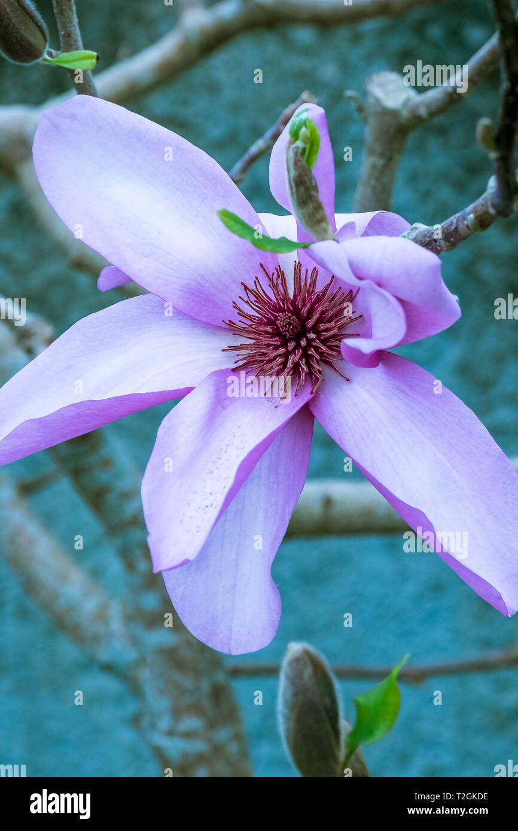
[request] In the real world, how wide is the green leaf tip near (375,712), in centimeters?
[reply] 1.1 centimeters.
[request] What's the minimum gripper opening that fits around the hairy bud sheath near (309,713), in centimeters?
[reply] 1.5 centimeters.
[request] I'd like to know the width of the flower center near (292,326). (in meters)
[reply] 0.028 meters.
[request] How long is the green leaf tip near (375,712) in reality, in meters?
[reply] 0.029 meters.
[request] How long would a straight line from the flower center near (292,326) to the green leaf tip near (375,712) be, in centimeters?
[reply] 9.2 centimeters.
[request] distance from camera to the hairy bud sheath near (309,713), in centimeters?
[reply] 29.0 centimeters.
